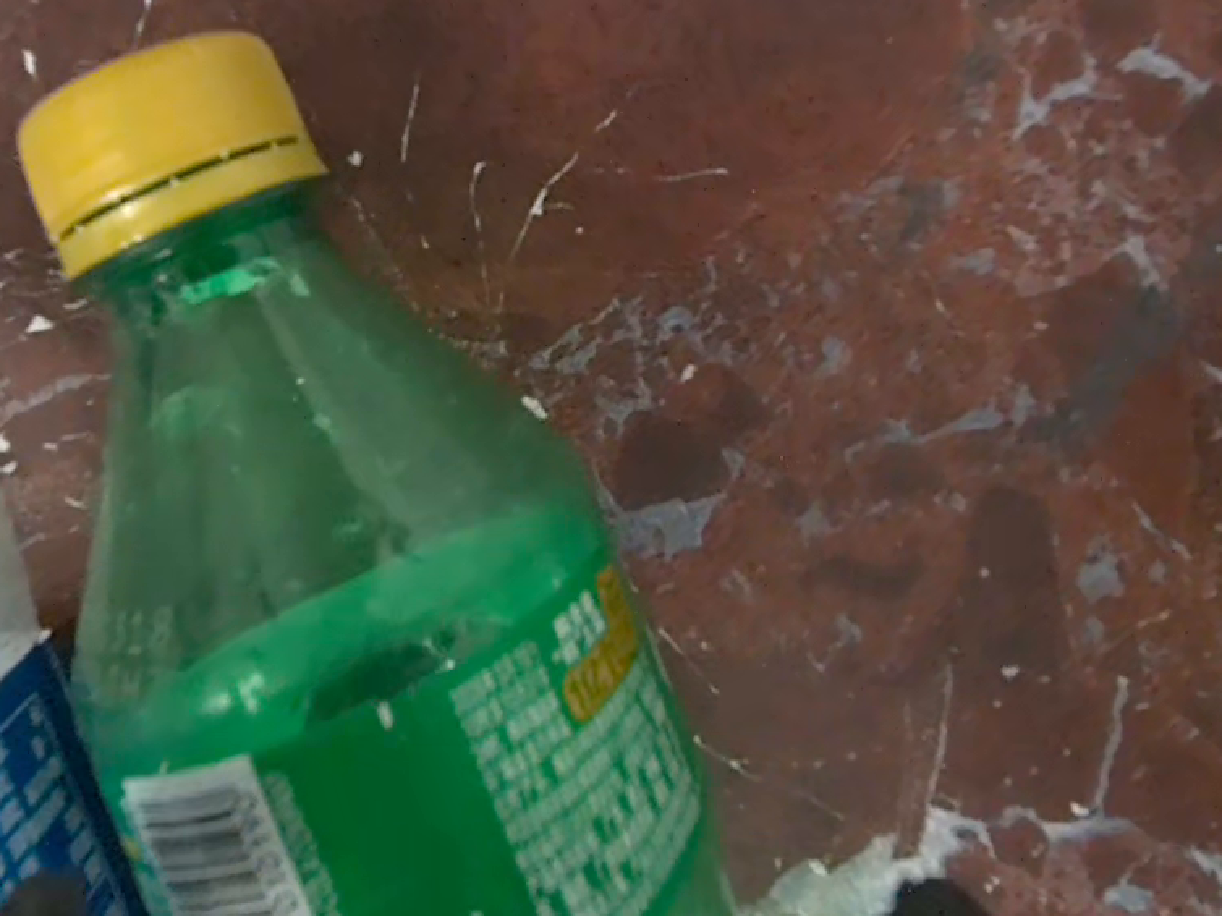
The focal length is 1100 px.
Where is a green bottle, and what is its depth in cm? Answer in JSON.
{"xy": [377, 703], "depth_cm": 9.7}
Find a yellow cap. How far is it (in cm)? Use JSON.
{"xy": [173, 128], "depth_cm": 11.1}
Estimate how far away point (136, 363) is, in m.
0.116
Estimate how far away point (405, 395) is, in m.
0.115
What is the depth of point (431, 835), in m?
0.097
